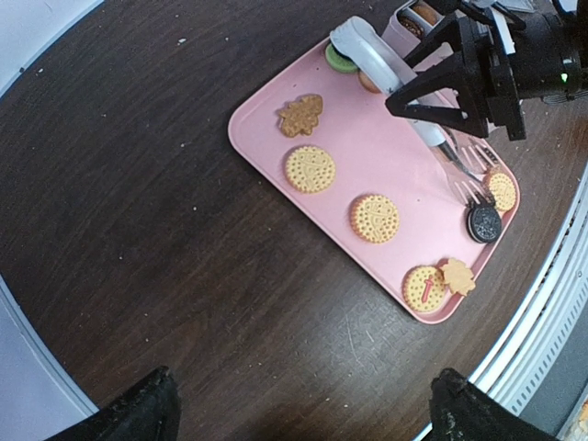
### Taking max over x of the image's centre point and the black cookie at 484,222, which would be picked, the centre or the object?
the object

### If things can only be pushed leftward in the camera's view, which of the green cookie at 337,62 or the black cookie at 484,222 should be pushed to widen the gap between them?
the green cookie

### Would the green cookie at 337,62 have a bigger row number than the black cookie at 484,222 in an image array where row 0 is the top?
no

